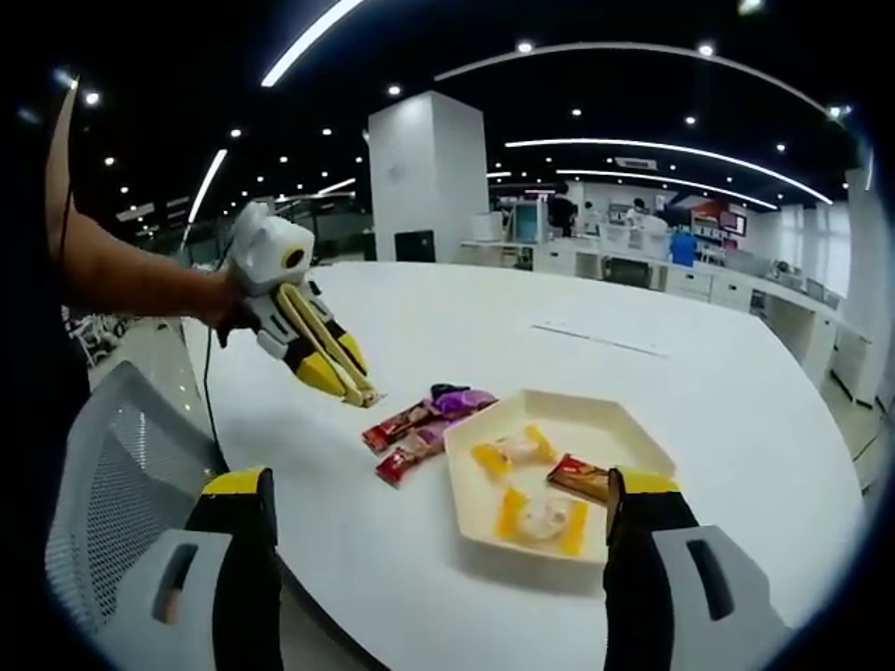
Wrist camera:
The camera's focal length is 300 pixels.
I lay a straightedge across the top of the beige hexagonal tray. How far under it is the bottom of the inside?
2.6 centimeters

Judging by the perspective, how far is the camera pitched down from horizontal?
22°

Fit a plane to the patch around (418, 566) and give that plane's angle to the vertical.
90°

